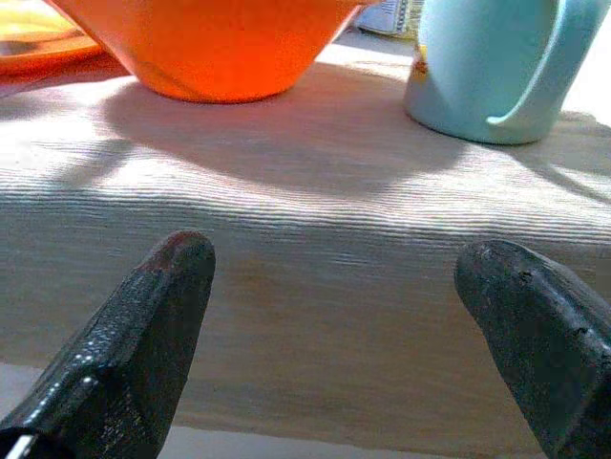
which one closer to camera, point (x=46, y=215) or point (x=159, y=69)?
Point (x=46, y=215).
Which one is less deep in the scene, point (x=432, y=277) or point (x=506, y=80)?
Point (x=432, y=277).
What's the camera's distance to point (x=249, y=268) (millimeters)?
Roughly 133 mm.
